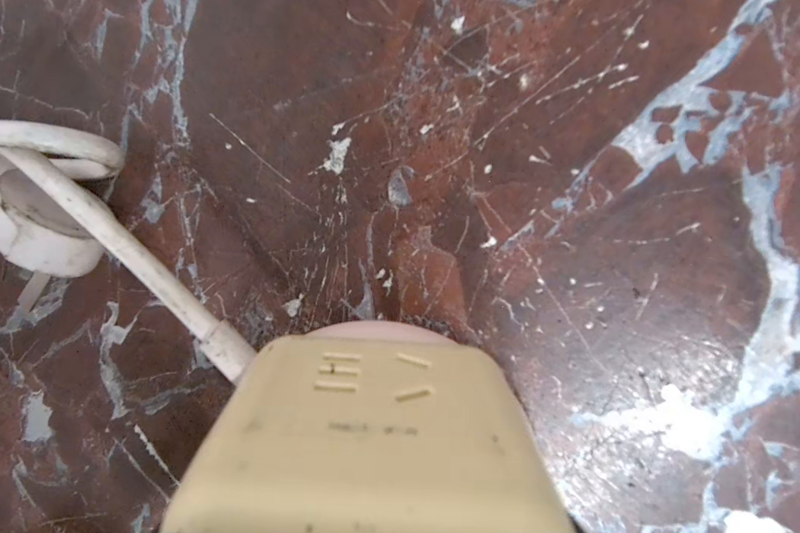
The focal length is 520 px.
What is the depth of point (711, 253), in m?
0.145
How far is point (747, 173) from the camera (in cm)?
14.1
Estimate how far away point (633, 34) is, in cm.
14.4
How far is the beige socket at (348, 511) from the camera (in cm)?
7.1
